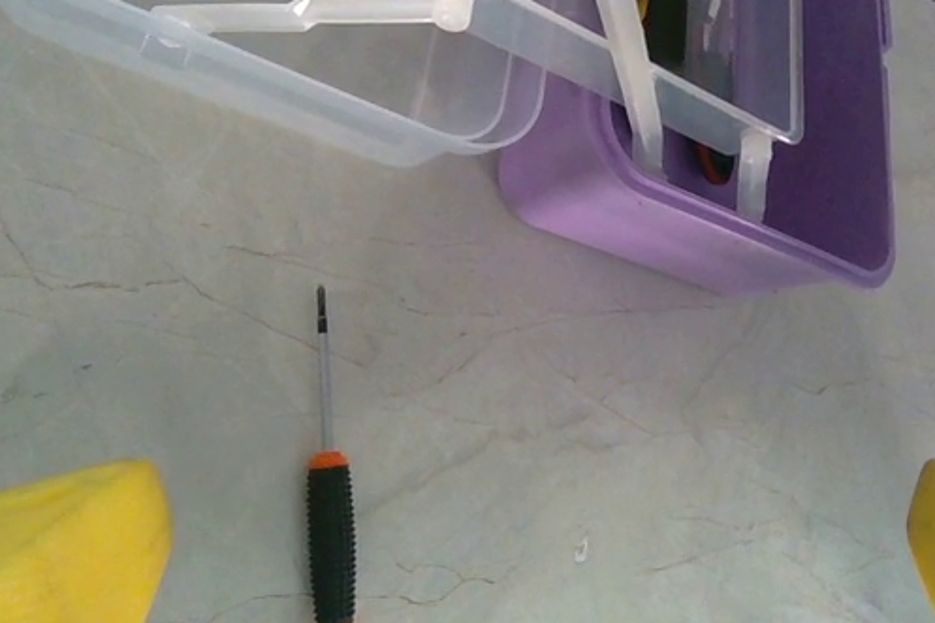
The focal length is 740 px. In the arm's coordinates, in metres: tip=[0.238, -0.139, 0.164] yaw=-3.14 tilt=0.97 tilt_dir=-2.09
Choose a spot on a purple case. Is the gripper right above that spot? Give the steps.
Purple case: pixel (570, 177)
Spot straight below the gripper: (233, 495)
Error right in the picture ≈ 0.082 m
Error up in the picture ≈ 0.097 m
Picture right, in the arm's axes = (cos(yaw), sin(yaw)) = (cos(-3.14), sin(-3.14)) = (-1.000, -0.002)
Picture up, in the arm's axes = (-sin(yaw), cos(yaw)) = (0.002, -1.000)
Move = error right × picture right + error up × picture up = 0.082 × (-1.000, -0.002) + 0.097 × (0.002, -1.000) = (-0.082, -0.097) m
Goal = tip + move = (0.238, -0.139) + (-0.082, -0.097) = (0.156, -0.236) m
Distance to move = √((-0.082)² + (-0.097)²) = 0.127 m
Lined up (within 0.02 m)? 0.127 ≥ 0.02, so no
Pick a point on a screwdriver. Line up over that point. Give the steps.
Screwdriver: pixel (328, 482)
Spot straight below the gripper: (233, 495)
Error right in the picture ≈ 0.024 m
Error up in the picture ≈ 0.003 m
Picture right, in the arm's axes = (cos(yaw), sin(yaw)) = (cos(-3.14), sin(-3.14)) = (-1.000, -0.002)
Picture up, in the arm's axes = (-sin(yaw), cos(yaw)) = (0.002, -1.000)
Move = error right × picture right + error up × picture up = 0.024 × (-1.000, -0.002) + 0.003 × (0.002, -1.000) = (-0.024, -0.003) m
Goal = tip + move = (0.238, -0.139) + (-0.024, -0.003) = (0.214, -0.142) m
Distance to move = √((-0.024)² + (-0.003)²) = 0.024 m
Lined up before the move (within 0.02 m)? 0.024 ≥ 0.02, so no
